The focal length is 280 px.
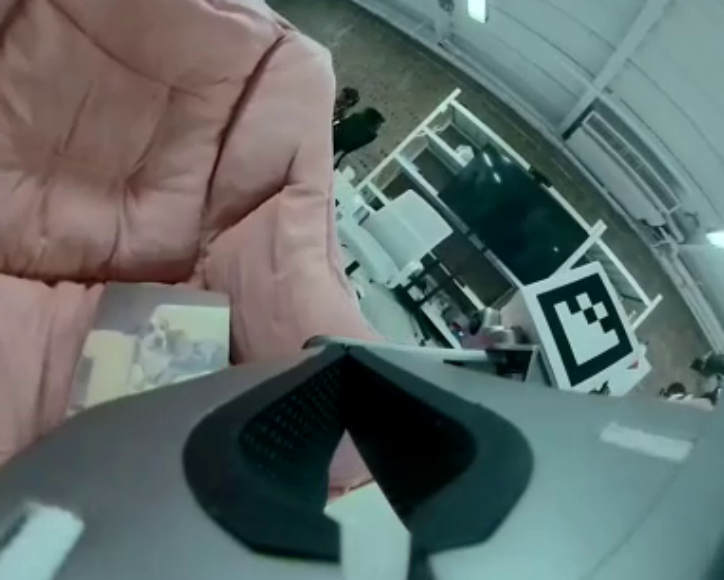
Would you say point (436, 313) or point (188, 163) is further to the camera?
point (436, 313)

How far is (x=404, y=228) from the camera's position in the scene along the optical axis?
2.026 meters

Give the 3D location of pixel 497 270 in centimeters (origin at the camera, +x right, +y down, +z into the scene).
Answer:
(151.5, -17.4, 309.1)

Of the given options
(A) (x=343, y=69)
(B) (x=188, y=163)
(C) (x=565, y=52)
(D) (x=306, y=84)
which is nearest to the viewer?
(B) (x=188, y=163)

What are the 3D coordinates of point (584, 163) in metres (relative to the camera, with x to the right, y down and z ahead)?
(2.766, -1.363, 2.788)

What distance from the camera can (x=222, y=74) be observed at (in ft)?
1.060

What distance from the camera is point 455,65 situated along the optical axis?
2.986 metres

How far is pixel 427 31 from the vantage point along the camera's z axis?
9.663 ft

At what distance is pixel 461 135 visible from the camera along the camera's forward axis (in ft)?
9.780

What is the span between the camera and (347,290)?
1.470 ft

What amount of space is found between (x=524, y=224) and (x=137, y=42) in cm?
295.5

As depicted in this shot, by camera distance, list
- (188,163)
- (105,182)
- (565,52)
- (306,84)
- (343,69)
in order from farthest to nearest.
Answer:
(343,69), (565,52), (306,84), (188,163), (105,182)

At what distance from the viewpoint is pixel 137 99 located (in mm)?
255

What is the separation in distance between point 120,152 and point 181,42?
0.172m

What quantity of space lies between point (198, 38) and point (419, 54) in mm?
4275

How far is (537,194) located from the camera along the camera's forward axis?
2422mm

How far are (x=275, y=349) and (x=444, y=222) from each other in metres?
1.869

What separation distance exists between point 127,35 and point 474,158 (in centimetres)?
291.2

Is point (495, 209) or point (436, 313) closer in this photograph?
point (495, 209)

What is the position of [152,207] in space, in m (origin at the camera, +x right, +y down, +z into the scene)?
(-0.291, -0.100, 0.328)

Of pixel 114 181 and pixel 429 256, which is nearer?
pixel 114 181

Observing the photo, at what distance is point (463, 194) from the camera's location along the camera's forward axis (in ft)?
8.564

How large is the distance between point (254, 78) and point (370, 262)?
1.327 m
